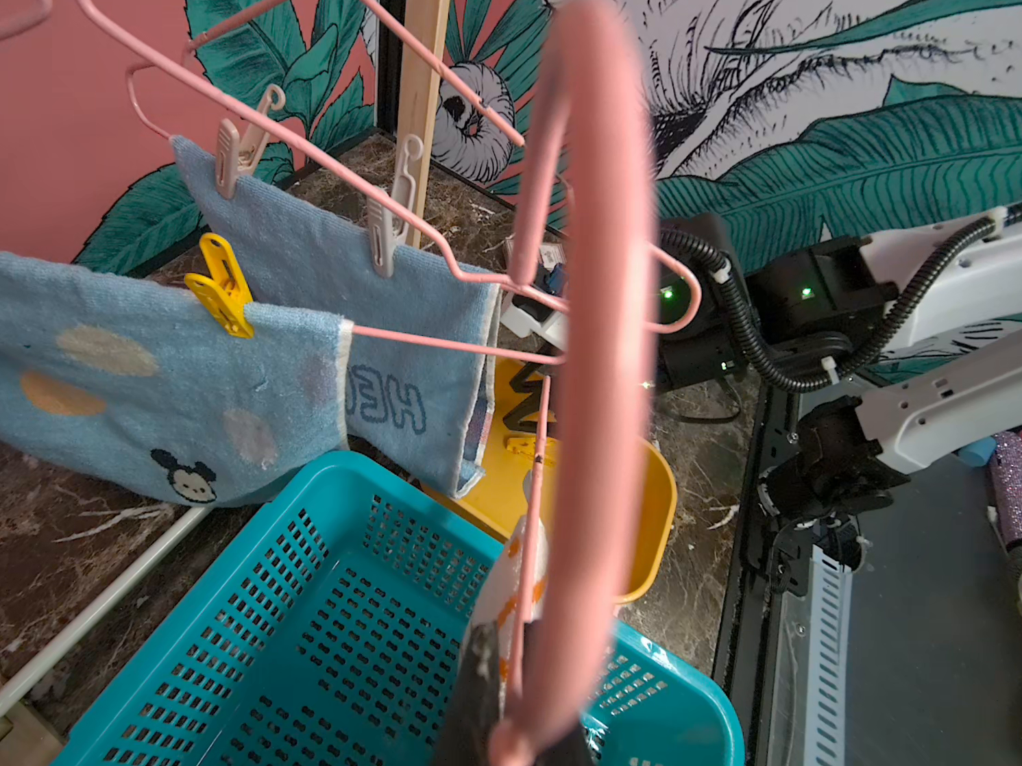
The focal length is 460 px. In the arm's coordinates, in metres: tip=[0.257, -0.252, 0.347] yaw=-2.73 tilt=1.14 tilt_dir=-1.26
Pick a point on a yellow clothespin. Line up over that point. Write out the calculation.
Yellow clothespin: at (227, 295)
Going straight down, the gripper lands at: (501, 641)
Offset right in the picture ≈ -0.116 m
Offset up in the picture ≈ 0.144 m
Picture right, in the arm's axes = (cos(yaw), sin(yaw)) = (cos(-2.73), sin(-2.73)) = (-0.916, -0.400)
Picture up, in the arm's axes = (-sin(yaw), cos(yaw)) = (0.400, -0.916)
Move = offset right × picture right + offset up × picture up = -0.116 × (-0.916, -0.400) + 0.144 × (0.400, -0.916) = (0.164, -0.086) m
Goal = tip + move = (0.257, -0.252) + (0.164, -0.086) = (0.421, -0.338) m
Distance to move = √(0.164² + (-0.086)²) = 0.185 m
Lined up before moving (within 0.02 m)? 0.185 ≥ 0.02, so no
